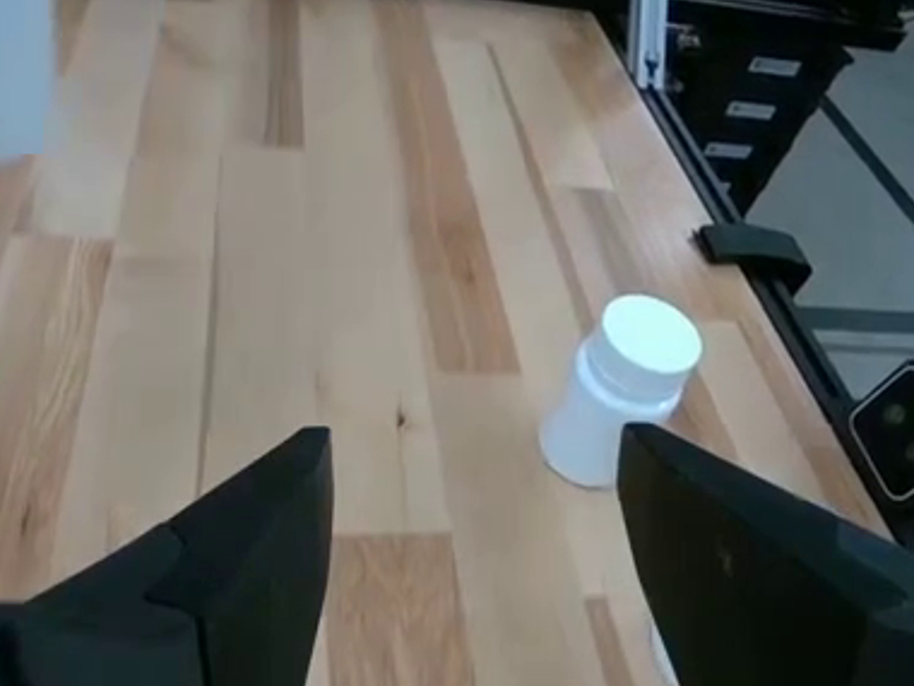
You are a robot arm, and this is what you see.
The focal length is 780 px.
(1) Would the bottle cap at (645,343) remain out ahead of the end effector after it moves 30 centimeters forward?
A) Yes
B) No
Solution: B) No
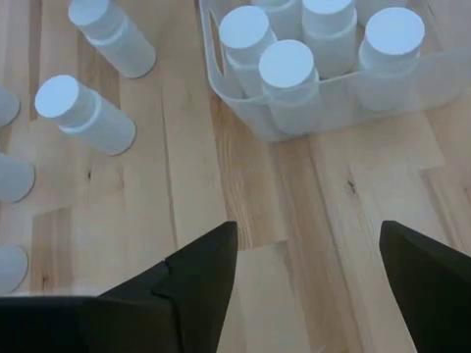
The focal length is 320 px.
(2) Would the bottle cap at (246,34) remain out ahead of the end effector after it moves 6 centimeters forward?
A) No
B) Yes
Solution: B) Yes
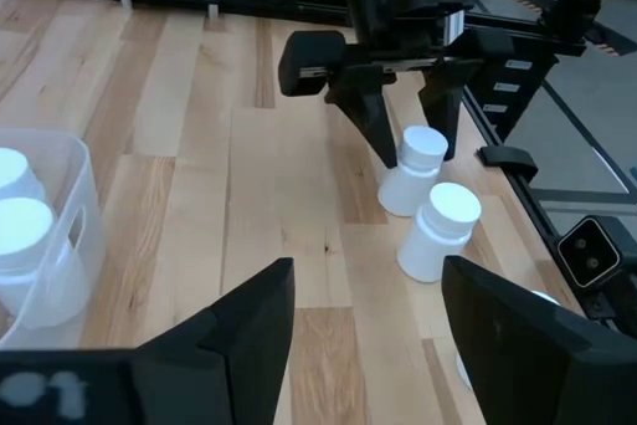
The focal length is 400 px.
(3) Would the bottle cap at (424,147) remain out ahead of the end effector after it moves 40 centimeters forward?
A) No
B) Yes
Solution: A) No
